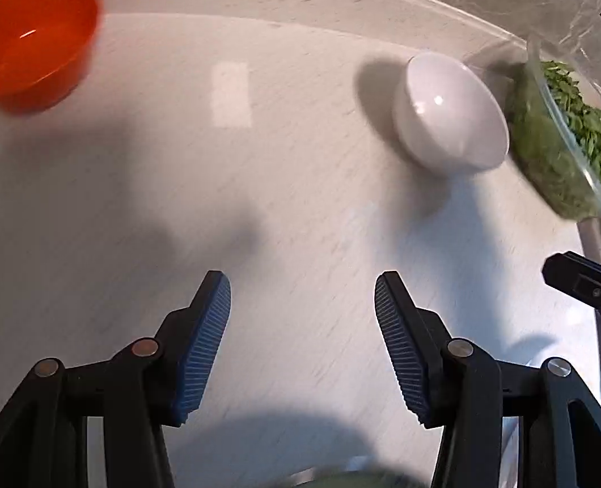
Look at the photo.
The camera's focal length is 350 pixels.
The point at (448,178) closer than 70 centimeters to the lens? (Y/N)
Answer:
Y
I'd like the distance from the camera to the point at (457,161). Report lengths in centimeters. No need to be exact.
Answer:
roughly 25 centimeters
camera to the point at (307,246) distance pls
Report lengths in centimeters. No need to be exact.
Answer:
roughly 22 centimeters
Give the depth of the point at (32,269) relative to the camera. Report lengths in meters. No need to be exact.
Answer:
roughly 0.16 meters
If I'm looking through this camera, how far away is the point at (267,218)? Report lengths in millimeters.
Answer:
roughly 219 millimeters
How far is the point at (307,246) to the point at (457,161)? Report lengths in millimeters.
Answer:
roughly 139 millimeters
